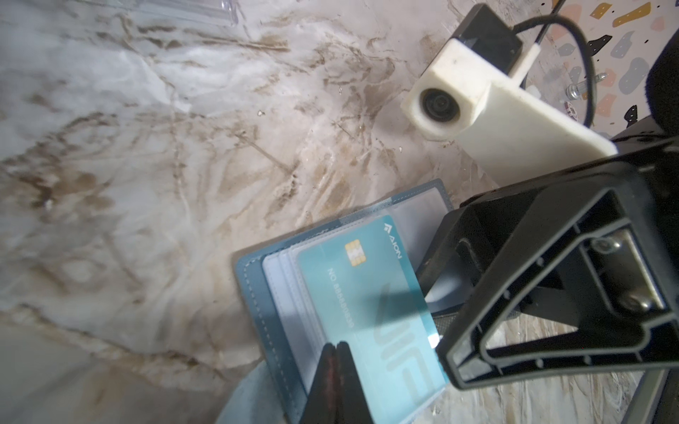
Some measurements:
direction to move the pale teal credit card seen at column 367, row 305 to reach the card holder seen at column 253, row 294, left or right: left
best vertical move in the frame to get away from the card holder seen at column 253, row 294: down
